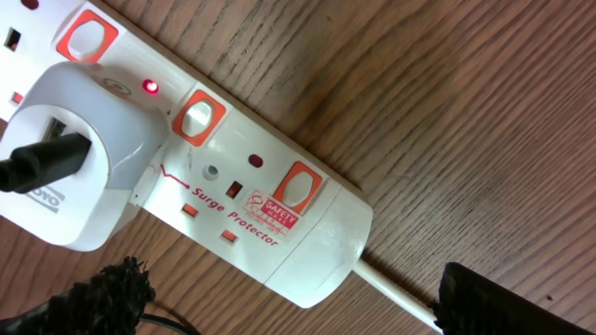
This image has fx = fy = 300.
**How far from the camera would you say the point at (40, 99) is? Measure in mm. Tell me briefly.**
About 96 mm.

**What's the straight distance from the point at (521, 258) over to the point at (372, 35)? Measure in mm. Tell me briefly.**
Just about 153 mm.

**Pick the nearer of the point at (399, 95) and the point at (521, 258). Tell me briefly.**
the point at (399, 95)

